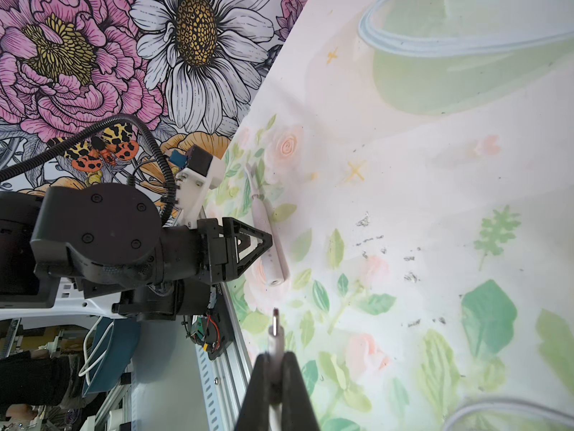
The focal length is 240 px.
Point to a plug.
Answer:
(275, 328)

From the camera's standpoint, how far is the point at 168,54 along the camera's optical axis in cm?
45.1

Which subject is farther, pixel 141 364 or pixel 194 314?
pixel 141 364

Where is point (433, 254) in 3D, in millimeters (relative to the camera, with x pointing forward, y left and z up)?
(218, -128, -32)

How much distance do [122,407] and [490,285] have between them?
2.868ft

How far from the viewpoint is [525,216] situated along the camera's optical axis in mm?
184

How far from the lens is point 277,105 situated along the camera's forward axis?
0.441 meters

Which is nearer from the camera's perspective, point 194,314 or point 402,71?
point 402,71

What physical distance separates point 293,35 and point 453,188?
388 millimetres

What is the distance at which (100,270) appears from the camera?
15.8 centimetres

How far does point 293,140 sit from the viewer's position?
385mm

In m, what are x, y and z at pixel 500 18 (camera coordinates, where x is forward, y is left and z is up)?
(0.226, -0.184, 0.159)

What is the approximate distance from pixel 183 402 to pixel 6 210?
0.414m

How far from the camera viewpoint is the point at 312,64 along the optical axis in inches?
15.63

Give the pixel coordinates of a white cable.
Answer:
[274,414]

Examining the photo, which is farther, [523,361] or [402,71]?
[402,71]

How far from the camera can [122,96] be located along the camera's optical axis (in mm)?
454

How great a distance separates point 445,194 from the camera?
8.76 inches

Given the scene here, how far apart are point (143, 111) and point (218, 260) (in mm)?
394
